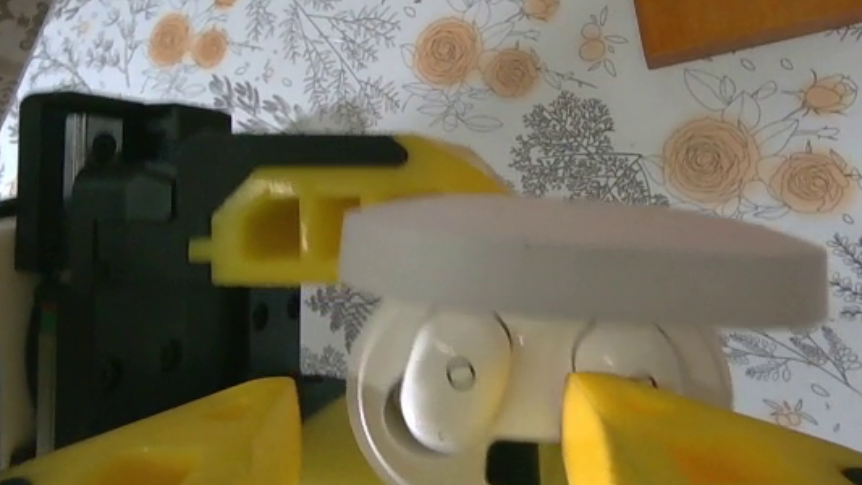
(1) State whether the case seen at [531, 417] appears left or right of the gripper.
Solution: Right
